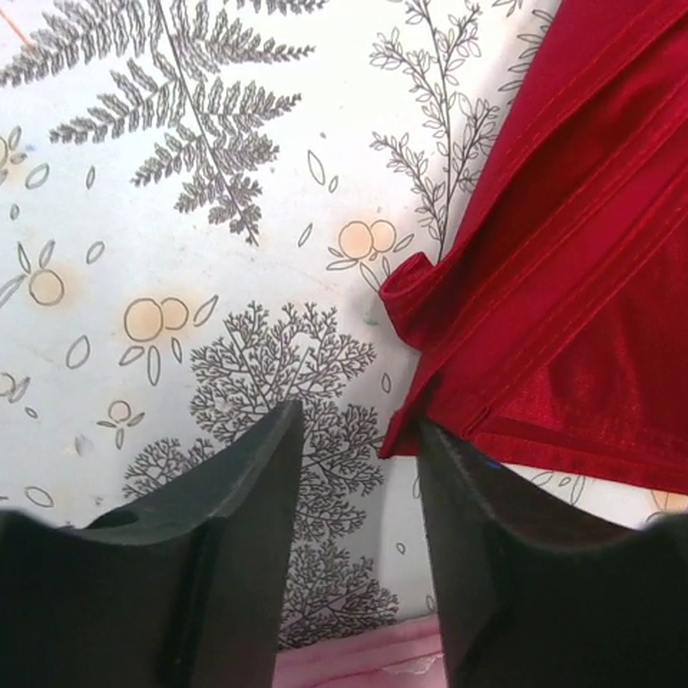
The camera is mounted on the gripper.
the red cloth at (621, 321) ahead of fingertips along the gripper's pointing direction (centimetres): 3.3
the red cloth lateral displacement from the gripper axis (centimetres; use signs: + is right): +7.9
